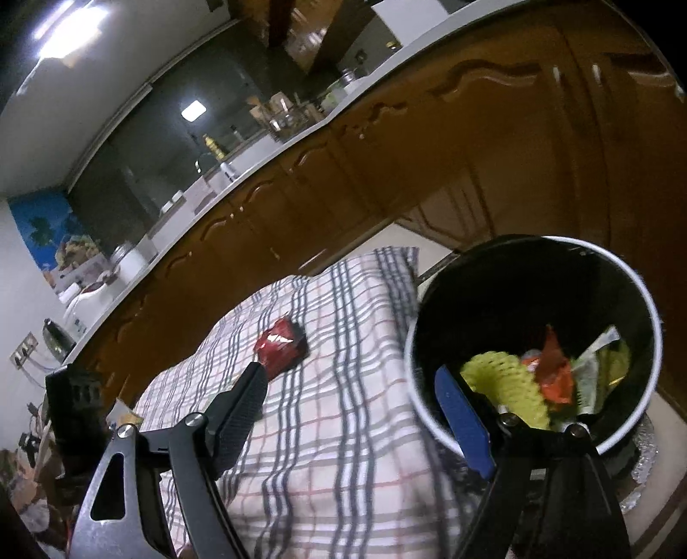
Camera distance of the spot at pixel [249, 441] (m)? 0.259 m
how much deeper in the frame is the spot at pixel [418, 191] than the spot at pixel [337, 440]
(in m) 0.755 m
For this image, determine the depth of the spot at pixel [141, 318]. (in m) 1.069 m
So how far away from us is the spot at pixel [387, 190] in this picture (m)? 1.250 m
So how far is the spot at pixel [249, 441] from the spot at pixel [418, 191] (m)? 0.984 m
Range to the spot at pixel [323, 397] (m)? 0.249 m
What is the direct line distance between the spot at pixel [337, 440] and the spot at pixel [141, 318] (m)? 1.386 m
